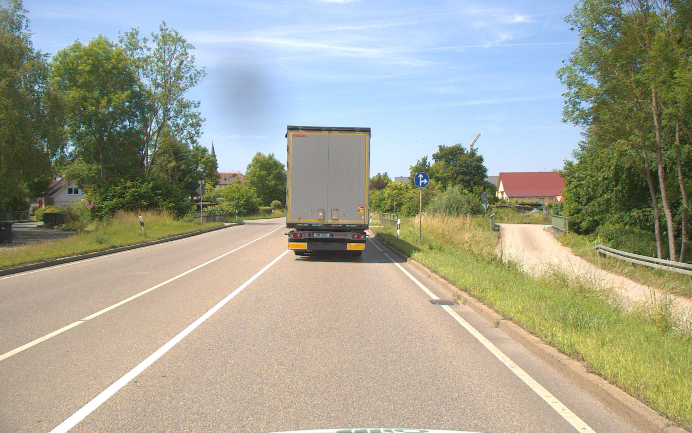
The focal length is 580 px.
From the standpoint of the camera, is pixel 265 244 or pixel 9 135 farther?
pixel 9 135

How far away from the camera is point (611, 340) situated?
604cm

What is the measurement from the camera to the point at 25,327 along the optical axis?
7467mm

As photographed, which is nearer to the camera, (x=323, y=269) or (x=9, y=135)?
(x=323, y=269)

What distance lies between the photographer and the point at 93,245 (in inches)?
780

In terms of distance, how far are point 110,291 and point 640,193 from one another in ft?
95.4

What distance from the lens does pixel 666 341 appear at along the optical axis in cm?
652

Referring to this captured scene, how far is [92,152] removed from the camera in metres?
51.9

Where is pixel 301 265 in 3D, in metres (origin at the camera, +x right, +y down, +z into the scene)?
(-1.44, 1.42, 16.62)

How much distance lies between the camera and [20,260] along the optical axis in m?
14.7

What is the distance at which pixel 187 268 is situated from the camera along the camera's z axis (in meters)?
15.2

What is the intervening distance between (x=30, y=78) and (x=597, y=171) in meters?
33.9

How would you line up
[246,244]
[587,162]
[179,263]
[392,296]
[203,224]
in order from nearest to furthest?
[392,296]
[179,263]
[246,244]
[587,162]
[203,224]

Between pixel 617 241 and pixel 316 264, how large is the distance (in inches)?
650

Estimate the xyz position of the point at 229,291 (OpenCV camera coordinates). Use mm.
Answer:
(-2338, 1421, 11083)

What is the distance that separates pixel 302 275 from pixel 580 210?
27.2 meters

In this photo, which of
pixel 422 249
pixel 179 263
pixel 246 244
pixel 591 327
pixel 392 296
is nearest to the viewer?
pixel 591 327

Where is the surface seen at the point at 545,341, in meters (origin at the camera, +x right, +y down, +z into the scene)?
(2.15, 1.36, 6.46)

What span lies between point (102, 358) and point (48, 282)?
7389 millimetres

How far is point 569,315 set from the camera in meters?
7.13

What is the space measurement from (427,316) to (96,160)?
4906 centimetres

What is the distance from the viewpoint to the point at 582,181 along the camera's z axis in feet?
109

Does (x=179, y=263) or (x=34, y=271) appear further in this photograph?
(x=179, y=263)
